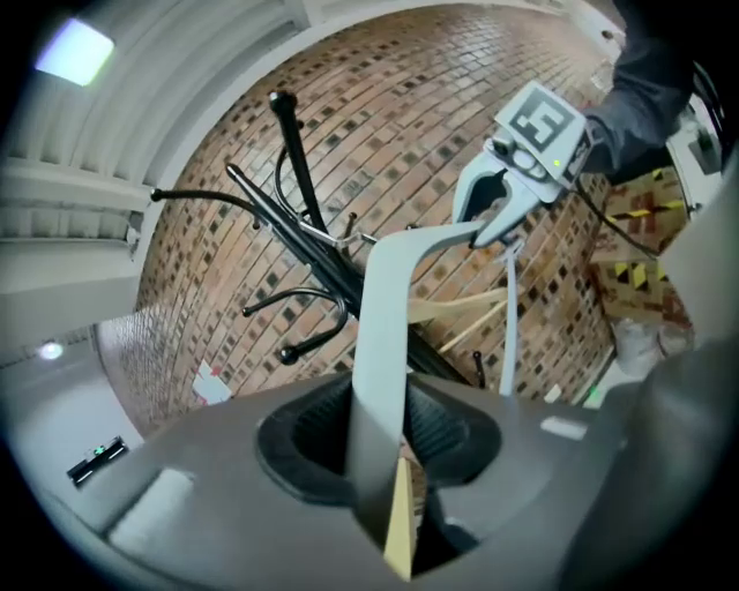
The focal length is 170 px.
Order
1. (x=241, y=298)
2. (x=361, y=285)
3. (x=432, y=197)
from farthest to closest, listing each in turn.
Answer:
(x=241, y=298) > (x=432, y=197) > (x=361, y=285)

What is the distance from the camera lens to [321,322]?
534 millimetres

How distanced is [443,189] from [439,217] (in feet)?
0.30

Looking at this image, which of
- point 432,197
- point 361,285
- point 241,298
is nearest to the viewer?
point 361,285

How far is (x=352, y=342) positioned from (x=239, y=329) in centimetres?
44.1

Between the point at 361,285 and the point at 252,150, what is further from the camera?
the point at 252,150

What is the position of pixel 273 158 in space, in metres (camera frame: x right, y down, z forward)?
(-0.344, -0.462, 0.473)

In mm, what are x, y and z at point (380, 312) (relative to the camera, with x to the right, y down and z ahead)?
(5, 13, 99)

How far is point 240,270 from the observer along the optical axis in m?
0.53

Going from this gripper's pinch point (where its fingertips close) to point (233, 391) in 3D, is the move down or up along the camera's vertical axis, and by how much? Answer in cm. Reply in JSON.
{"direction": "down", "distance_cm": 41.1}

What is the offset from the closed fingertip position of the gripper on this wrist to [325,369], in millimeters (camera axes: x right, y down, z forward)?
(-168, 220, 446)

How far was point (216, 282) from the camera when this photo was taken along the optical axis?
1.780 ft

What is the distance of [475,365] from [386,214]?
0.57 m

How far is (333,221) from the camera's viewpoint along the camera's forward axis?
49.2 cm

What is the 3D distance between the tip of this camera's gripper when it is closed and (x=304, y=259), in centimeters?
19.9

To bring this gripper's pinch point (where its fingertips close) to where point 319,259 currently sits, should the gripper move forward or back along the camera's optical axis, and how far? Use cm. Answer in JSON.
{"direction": "forward", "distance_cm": 13.4}

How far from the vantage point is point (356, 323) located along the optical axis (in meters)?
0.53

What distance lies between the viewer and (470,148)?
0.43m

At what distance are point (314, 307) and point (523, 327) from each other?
718mm

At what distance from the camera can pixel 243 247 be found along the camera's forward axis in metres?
0.52

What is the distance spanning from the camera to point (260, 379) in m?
0.58

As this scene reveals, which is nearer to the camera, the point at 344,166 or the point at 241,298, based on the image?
the point at 344,166

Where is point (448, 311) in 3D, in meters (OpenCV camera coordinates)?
(0.135, 0.036, 0.289)

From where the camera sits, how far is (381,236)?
1.603 ft

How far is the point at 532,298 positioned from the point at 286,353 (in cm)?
72.0

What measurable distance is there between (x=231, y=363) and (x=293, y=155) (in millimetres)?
814
